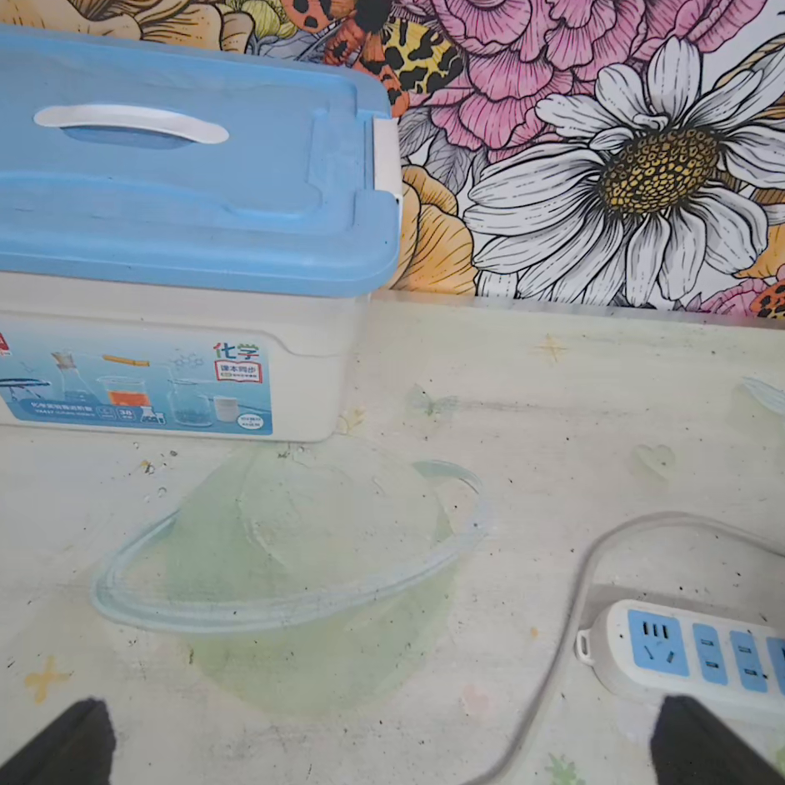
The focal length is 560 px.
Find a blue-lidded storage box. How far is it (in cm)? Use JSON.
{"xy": [109, 222], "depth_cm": 29.2}
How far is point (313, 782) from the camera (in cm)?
30.2
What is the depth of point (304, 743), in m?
0.313
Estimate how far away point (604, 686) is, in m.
0.354
